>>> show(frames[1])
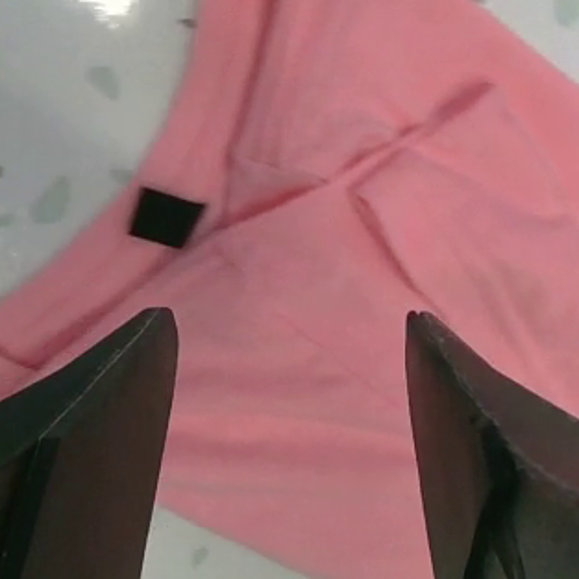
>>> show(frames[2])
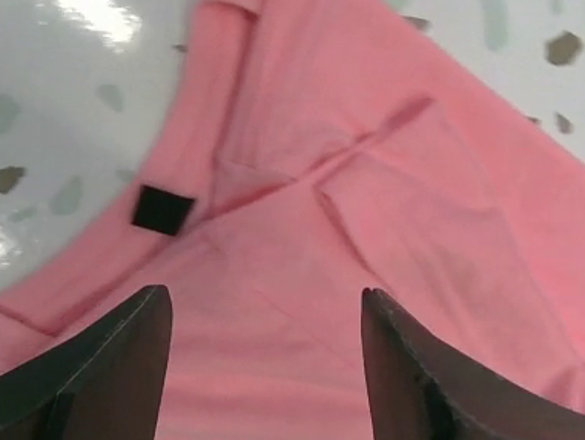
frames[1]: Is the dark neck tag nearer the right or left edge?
Left

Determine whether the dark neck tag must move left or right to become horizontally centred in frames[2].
Right

